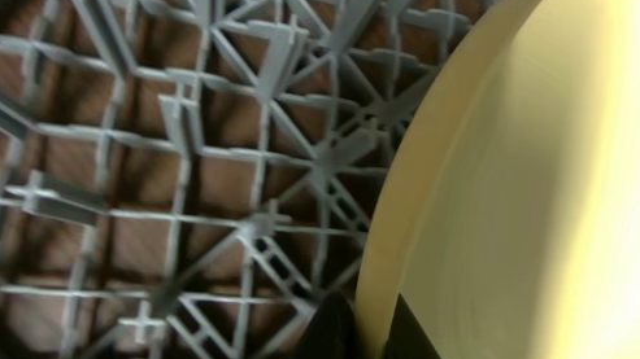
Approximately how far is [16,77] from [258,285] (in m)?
0.163

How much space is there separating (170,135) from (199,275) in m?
0.075

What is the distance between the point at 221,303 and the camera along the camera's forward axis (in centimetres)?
22.2

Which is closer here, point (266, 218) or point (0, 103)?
point (0, 103)

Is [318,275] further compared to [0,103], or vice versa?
[318,275]

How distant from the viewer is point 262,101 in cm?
24.4

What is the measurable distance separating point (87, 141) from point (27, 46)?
54 mm

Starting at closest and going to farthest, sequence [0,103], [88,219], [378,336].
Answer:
1. [378,336]
2. [0,103]
3. [88,219]

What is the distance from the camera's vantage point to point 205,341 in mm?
218

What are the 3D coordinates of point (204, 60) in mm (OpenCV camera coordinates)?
(-64, -67, 239)

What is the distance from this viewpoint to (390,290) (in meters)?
0.076

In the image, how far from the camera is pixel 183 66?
0.799ft

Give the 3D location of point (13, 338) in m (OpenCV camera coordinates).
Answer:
(-0.141, 0.074, 0.209)

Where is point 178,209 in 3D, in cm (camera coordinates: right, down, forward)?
(-7.4, 1.6, 23.0)

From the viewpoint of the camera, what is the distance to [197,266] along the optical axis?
8.87 inches

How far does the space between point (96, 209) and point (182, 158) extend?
1.83 inches

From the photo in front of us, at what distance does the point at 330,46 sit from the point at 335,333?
20.9 cm

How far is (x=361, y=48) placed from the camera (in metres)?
0.264

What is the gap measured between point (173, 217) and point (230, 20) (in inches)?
4.55

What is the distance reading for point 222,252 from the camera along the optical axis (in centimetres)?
22.9

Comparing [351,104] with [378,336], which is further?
[351,104]

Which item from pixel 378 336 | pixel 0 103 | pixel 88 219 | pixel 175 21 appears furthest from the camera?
pixel 175 21

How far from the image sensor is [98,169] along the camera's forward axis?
0.742 ft
